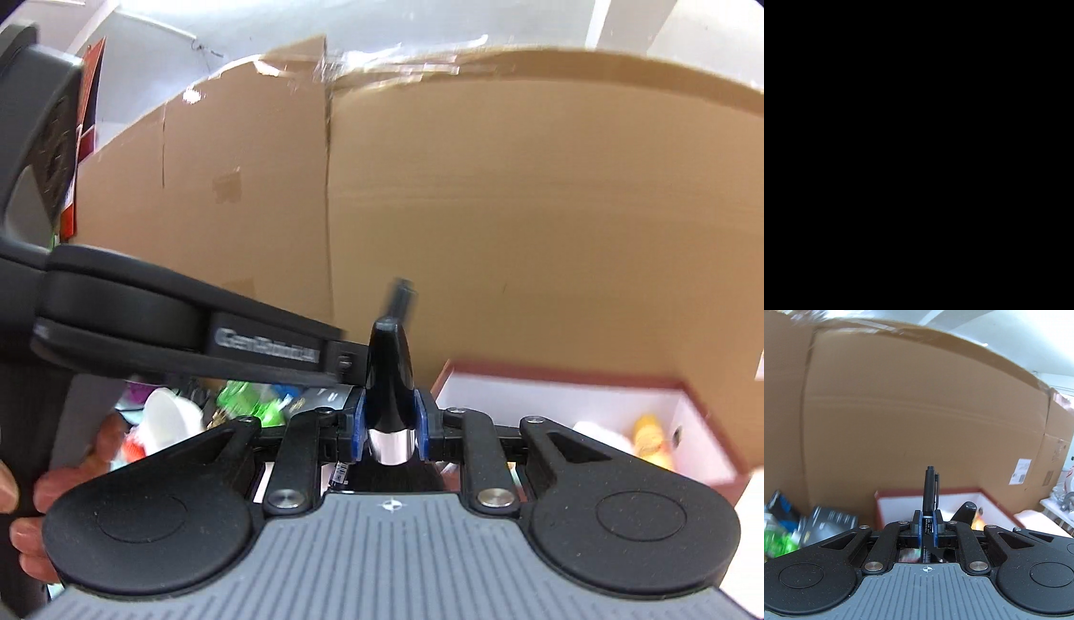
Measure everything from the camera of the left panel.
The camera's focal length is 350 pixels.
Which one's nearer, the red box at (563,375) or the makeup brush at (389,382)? The makeup brush is closer to the camera.
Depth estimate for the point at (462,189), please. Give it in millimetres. Estimated at 340mm.
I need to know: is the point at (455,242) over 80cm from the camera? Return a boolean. false
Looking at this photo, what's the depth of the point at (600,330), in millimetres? Somewhere near 316mm.
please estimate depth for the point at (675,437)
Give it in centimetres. It's 28.5cm away.
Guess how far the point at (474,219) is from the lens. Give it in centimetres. Estimated at 34.2cm.
